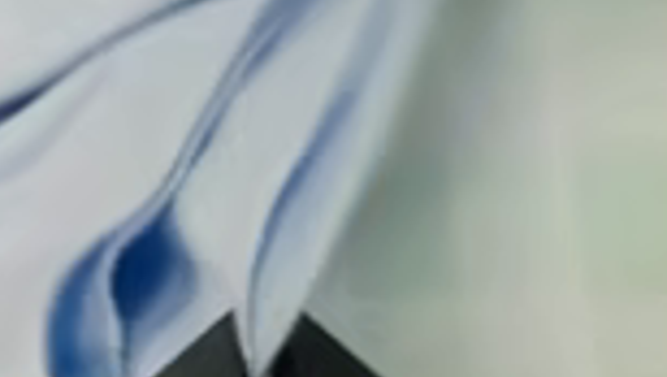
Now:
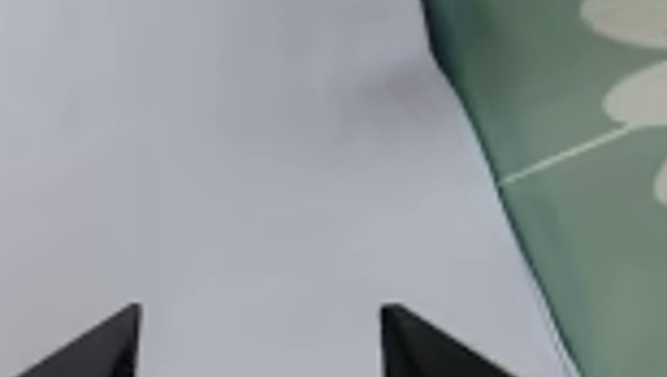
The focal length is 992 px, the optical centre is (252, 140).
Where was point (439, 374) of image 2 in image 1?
on the gripper
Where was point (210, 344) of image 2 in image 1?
out of view
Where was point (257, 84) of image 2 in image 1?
out of view
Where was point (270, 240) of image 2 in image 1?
out of view
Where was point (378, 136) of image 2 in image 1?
out of view
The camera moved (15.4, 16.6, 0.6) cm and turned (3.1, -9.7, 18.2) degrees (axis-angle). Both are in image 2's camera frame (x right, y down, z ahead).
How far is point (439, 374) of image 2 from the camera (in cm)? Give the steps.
Match in image 1: it moves with the camera, so can't triangulate
Depth ≈ 15.8 cm
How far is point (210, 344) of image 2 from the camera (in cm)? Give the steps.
Match in image 1: out of view, so can't triangulate
Depth ≈ 34.4 cm
